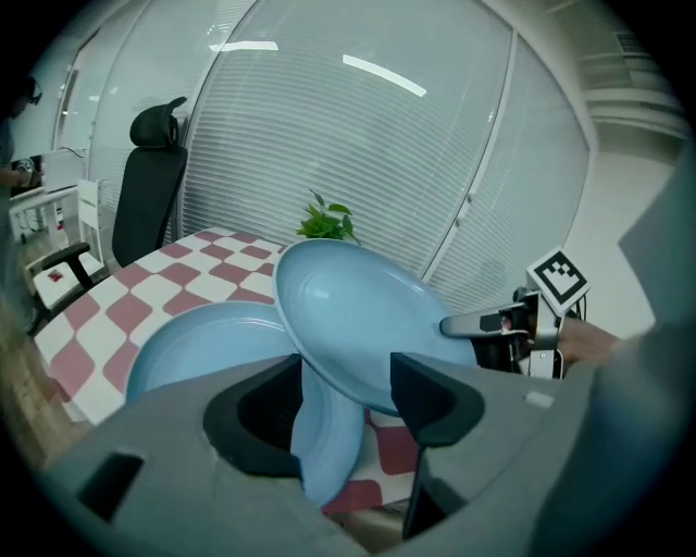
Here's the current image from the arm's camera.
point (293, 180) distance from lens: 49.1 cm.
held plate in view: Y.
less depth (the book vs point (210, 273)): Book not visible.
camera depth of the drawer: Not in view.
